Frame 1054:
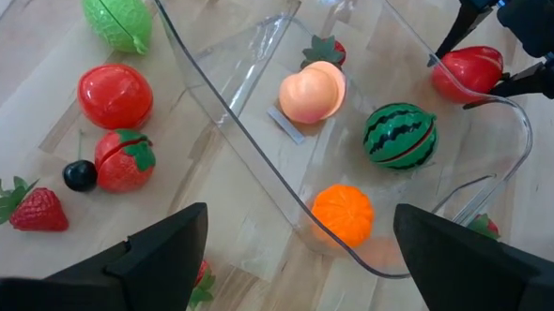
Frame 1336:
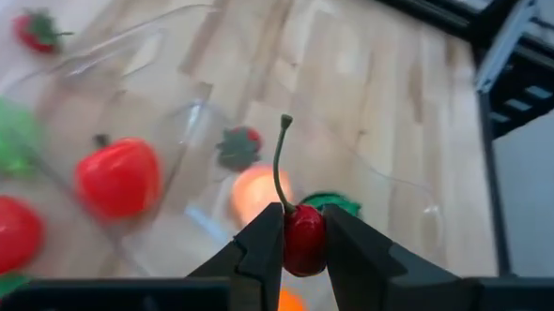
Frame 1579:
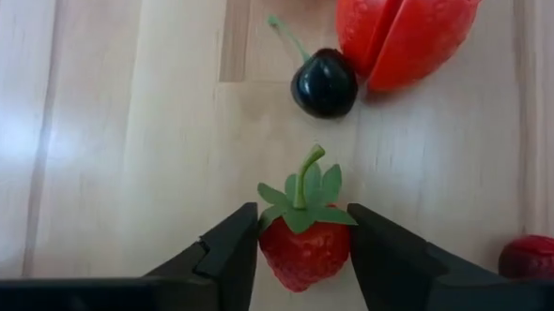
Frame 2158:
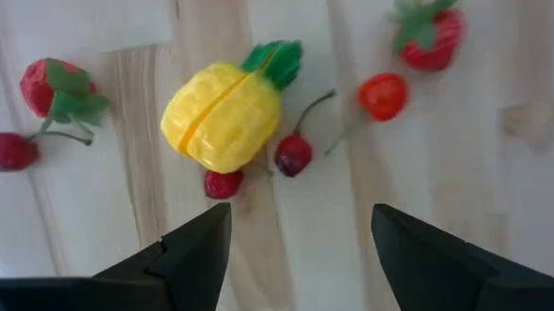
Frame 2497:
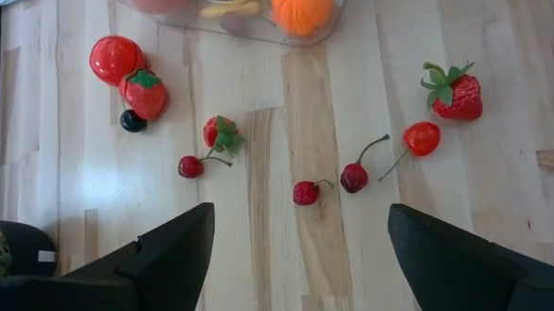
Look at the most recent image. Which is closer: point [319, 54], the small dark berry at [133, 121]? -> point [319, 54]
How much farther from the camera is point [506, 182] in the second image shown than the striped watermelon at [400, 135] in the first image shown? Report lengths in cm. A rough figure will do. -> 21
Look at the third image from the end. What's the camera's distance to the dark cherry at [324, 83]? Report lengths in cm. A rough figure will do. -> 11
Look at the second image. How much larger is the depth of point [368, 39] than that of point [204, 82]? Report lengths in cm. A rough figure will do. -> 12
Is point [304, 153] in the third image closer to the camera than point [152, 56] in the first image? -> Yes
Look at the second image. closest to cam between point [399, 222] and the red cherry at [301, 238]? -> red cherry at [301, 238]
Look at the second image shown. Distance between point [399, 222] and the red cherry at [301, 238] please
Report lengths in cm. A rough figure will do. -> 27
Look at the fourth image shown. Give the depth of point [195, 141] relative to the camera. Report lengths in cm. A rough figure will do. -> 14
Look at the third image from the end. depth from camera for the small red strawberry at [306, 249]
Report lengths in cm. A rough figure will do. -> 9
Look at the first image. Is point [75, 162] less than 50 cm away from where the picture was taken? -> Yes
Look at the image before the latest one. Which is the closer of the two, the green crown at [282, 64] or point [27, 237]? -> green crown at [282, 64]
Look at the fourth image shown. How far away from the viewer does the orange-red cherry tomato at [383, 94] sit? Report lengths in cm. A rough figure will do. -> 16
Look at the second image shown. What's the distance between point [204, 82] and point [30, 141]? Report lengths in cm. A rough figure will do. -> 17
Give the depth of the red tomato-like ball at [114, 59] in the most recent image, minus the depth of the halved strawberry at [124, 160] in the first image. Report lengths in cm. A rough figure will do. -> 10
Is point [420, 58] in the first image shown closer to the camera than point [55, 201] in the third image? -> No
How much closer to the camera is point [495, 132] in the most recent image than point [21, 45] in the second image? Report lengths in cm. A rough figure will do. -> 7
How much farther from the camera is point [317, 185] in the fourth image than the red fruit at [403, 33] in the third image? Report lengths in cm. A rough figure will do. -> 9
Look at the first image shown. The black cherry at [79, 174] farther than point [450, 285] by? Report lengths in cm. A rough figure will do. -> 15
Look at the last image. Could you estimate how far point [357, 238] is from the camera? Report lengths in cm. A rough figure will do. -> 24
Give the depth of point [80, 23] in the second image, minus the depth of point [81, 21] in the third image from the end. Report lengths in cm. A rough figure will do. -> 17
